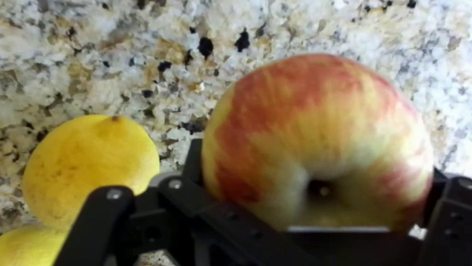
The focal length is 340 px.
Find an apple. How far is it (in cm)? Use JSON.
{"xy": [320, 110], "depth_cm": 9.9}
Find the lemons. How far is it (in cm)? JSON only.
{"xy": [90, 166], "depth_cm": 15.9}
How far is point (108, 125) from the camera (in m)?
0.172
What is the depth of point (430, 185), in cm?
11.7
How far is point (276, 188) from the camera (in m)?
0.104
